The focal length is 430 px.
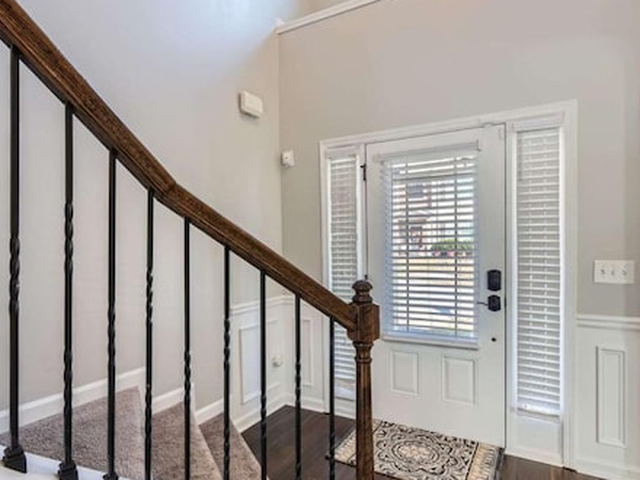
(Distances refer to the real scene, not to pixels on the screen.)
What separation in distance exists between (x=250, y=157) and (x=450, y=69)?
149cm

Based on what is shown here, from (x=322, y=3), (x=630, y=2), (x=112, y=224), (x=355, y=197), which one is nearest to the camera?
(x=112, y=224)

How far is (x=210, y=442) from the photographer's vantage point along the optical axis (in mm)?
2324

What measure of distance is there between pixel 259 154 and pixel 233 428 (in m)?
1.93

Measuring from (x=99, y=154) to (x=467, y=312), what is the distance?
238 centimetres

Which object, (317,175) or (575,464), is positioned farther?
(317,175)

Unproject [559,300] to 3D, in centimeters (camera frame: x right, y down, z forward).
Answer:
(140, 36, 261)

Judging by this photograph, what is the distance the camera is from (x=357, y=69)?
3.20m

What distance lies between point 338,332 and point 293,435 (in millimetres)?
810

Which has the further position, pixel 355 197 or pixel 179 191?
pixel 355 197

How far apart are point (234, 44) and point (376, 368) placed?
2.55m

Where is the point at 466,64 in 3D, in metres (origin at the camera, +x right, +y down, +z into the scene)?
(0.94, -1.14, 2.85)

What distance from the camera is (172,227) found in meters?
2.44

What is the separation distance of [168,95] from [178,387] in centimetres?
172

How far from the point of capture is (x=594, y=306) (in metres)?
2.52

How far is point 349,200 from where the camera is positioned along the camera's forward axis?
3.25m

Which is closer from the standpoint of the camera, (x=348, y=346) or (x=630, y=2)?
(x=630, y=2)

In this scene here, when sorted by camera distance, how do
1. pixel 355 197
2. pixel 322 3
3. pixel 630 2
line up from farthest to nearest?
pixel 322 3
pixel 355 197
pixel 630 2

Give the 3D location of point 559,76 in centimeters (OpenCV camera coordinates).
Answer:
(139, -95, 260)

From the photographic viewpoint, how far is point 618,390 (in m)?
2.47

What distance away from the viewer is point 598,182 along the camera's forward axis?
2.51 m

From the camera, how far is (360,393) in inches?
56.1

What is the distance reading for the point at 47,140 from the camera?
71.8 inches
